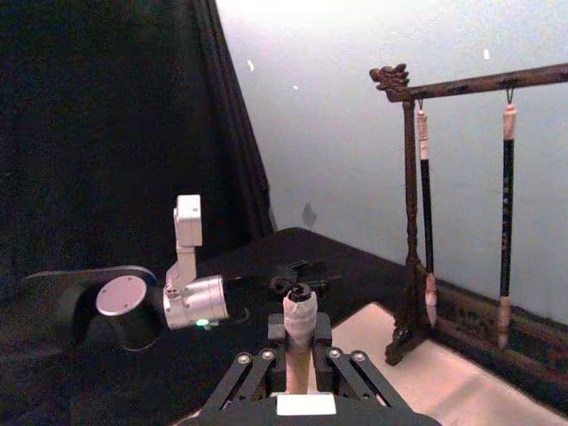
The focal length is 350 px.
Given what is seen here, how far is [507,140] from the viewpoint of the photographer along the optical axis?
29.3 centimetres

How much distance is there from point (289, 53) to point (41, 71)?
54.4 centimetres

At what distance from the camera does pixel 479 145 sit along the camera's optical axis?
1.605ft

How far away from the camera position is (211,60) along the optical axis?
96.1 centimetres

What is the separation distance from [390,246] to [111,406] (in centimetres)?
55.7

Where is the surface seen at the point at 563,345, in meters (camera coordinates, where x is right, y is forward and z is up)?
(0.260, 0.320, -0.122)

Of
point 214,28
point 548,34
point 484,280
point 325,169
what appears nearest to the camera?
point 548,34

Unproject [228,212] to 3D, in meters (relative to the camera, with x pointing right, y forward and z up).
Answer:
(-0.161, 1.053, 0.003)

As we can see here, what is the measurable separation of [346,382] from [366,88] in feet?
1.941

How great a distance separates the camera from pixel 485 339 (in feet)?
1.270

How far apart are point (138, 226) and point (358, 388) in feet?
2.910

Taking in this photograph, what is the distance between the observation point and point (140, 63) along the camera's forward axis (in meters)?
0.866

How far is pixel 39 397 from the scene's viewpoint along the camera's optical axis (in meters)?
0.865

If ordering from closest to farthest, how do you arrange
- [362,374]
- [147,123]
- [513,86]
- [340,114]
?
[362,374] < [513,86] < [340,114] < [147,123]

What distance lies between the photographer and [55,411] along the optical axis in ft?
2.916

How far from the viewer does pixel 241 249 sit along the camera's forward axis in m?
0.930

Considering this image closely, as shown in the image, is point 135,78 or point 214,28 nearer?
point 135,78

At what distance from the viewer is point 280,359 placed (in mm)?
138

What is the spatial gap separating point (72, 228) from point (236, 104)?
1.768 feet

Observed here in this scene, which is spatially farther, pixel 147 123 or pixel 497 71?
pixel 147 123

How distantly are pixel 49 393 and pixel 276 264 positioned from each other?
2.202 ft

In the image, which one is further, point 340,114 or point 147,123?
point 147,123

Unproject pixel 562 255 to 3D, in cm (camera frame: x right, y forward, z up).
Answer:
(36.3, 44.8, -5.4)
